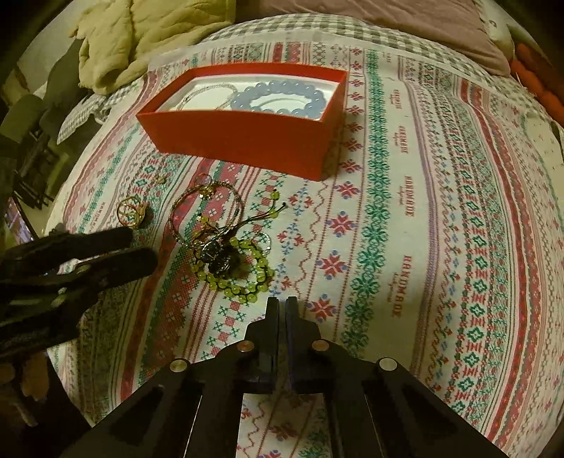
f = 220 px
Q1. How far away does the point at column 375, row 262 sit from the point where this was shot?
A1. Roughly 13.2cm.

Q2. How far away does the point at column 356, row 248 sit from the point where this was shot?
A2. Roughly 13.7cm.

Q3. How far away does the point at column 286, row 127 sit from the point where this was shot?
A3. Roughly 12.2cm.

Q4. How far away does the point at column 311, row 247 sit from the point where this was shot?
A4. Roughly 14.2cm.

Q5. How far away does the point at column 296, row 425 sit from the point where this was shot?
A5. Roughly 10.0cm.

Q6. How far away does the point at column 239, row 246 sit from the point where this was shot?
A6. Roughly 14.8cm.

